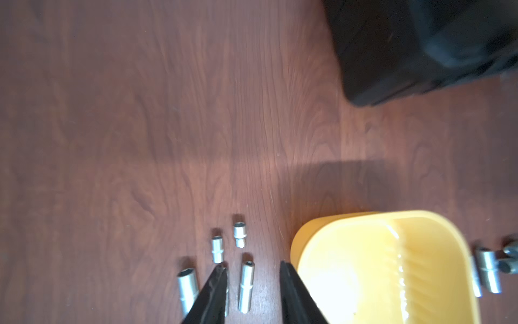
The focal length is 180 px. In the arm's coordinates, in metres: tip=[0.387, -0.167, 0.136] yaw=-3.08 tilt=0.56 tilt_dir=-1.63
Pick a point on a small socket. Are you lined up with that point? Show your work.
Small socket: pixel (240, 226)
Spot straight below the gripper: (248, 217)
Offset right in the image ≈ -0.010 m
Offset up in the image ≈ -0.007 m
Image right, in the arm's axes = (cos(yaw), sin(yaw)) = (cos(-3.08), sin(-3.08)) = (-0.998, -0.062)
Image up, in the arm's axes = (-sin(yaw), cos(yaw)) = (0.062, -0.998)
Move = offset right × image right + offset up × image up = -0.010 × (-0.998, -0.062) + (-0.007) × (0.062, -0.998) = (0.010, 0.008) m
Goal = tip + move = (0.387, -0.167) + (0.010, 0.008) = (0.397, -0.159) m
Distance to move = √(0.010² + 0.008²) = 0.013 m
Lined up (within 0.02 m)? 0.013 < 0.02, so yes
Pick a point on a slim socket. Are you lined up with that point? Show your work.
Slim socket: pixel (249, 267)
Spot straight below the gripper: (248, 217)
Offset right in the image ≈ 0.000 m
Offset up in the image ≈ -0.050 m
Image right, in the arm's axes = (cos(yaw), sin(yaw)) = (cos(-3.08), sin(-3.08)) = (-0.998, -0.062)
Image up, in the arm's axes = (-sin(yaw), cos(yaw)) = (0.062, -0.998)
Move = offset right × image right + offset up × image up = 0.000 × (-0.998, -0.062) + (-0.050) × (0.062, -0.998) = (-0.003, 0.050) m
Goal = tip + move = (0.387, -0.167) + (-0.003, 0.050) = (0.384, -0.117) m
Distance to move = √((-0.003)² + 0.050²) = 0.050 m
Lined up (within 0.02 m)? 0.050 ≥ 0.02, so no
